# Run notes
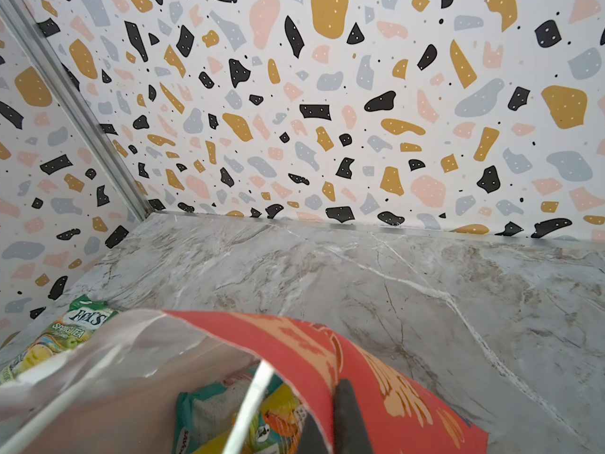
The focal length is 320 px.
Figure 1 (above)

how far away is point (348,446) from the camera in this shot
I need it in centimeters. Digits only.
6.9

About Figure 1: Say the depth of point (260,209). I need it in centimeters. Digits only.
70.2

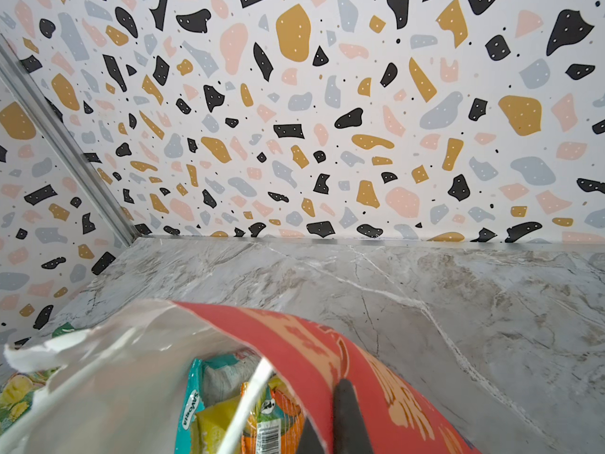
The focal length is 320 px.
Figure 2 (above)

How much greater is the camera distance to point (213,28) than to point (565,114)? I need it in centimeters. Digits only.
11.7

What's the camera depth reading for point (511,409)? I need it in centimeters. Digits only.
30.6

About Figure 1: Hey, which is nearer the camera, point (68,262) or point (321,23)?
point (321,23)

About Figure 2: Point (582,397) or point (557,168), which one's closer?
point (582,397)

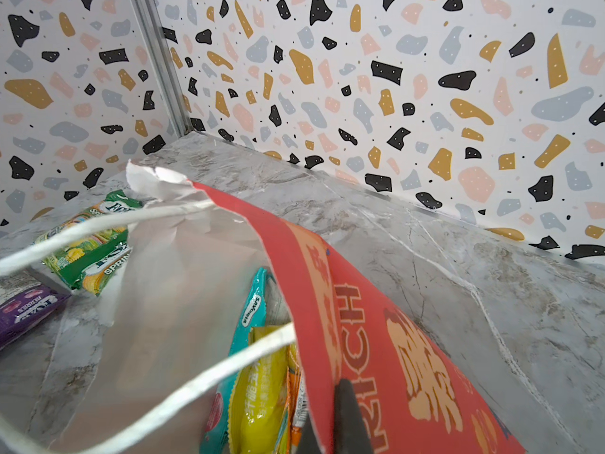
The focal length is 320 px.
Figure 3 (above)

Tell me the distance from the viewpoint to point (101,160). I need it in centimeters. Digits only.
72.7

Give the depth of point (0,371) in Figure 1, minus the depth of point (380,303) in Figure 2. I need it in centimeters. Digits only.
9.9

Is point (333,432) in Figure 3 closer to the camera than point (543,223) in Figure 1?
yes

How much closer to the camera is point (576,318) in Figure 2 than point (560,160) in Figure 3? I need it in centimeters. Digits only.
5.9

